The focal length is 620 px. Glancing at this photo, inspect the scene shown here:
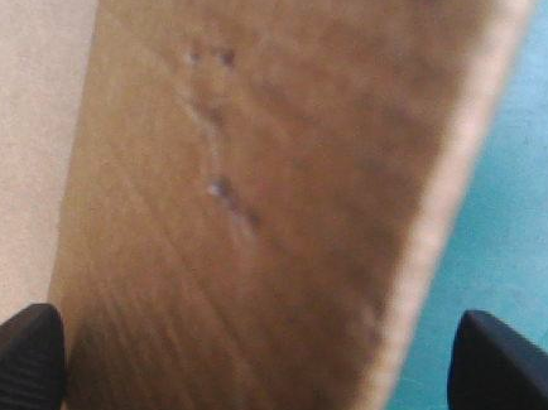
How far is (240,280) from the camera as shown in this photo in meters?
0.073

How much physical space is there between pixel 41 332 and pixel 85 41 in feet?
0.263

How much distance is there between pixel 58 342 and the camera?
4.62 inches

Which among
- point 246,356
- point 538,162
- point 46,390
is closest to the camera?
point 246,356

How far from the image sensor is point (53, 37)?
0.157m

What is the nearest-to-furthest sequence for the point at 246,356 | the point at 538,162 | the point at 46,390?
the point at 246,356, the point at 46,390, the point at 538,162

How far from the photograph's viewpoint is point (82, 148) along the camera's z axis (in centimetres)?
14.4

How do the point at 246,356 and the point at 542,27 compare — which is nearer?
the point at 246,356

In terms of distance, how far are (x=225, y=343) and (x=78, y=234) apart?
0.071 meters

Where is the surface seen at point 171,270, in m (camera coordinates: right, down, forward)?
(-0.015, 0.009, 0.089)

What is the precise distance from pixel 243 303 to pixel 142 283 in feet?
0.101

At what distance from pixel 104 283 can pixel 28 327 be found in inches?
0.60

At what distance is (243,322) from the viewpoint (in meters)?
0.072

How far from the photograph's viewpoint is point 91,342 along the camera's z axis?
0.116 metres

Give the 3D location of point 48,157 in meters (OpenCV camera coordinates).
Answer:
(-0.061, -0.013, 0.167)

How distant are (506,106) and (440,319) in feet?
0.190

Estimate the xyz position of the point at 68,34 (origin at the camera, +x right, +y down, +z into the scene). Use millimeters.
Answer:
(-52, -43, 156)

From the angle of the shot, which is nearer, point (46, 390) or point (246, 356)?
point (246, 356)

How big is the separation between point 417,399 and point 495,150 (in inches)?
2.83

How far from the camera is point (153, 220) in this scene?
0.315ft

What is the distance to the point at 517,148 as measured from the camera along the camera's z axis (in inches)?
6.00

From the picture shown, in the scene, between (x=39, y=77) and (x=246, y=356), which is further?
(x=39, y=77)

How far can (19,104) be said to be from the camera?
0.536ft
